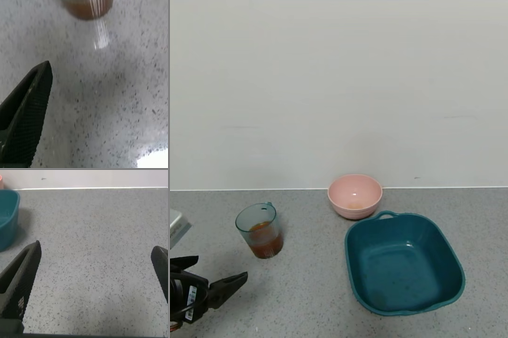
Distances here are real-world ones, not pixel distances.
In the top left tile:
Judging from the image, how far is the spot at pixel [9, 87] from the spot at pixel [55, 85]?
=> 6.3 centimeters
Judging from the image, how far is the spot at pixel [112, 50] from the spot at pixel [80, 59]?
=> 4.6 centimeters
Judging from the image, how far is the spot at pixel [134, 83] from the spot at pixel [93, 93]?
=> 5.5 centimeters
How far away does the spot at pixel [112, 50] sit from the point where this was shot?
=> 26.0 centimeters
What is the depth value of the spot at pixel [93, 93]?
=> 25.6 centimeters
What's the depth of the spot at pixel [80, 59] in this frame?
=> 26.5 centimeters
